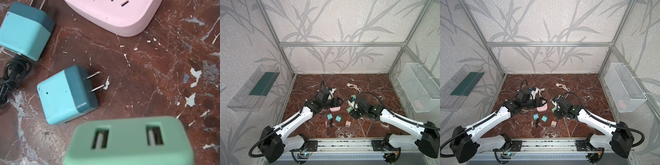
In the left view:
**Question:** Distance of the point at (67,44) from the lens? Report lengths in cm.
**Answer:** About 24.5 cm from the camera.

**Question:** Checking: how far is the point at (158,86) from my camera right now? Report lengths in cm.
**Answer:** Roughly 21.3 cm.

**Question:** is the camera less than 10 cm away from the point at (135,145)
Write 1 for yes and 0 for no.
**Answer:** 1

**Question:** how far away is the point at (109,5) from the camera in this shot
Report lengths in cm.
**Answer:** Roughly 20.5 cm.

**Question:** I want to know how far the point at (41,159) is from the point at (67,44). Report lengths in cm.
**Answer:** I get 11.5 cm.

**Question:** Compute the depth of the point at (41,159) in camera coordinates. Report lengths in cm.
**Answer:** It's roughly 23.7 cm from the lens.

